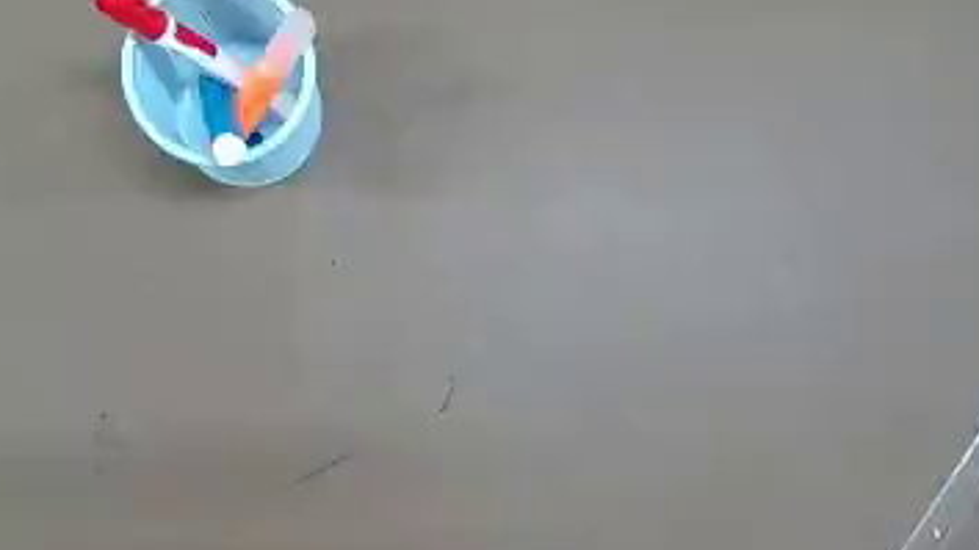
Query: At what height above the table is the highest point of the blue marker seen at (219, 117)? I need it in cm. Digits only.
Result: 12.1
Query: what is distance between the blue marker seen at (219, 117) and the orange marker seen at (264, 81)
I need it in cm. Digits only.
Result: 3.8
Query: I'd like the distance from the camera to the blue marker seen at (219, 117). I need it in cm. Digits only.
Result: 53.3
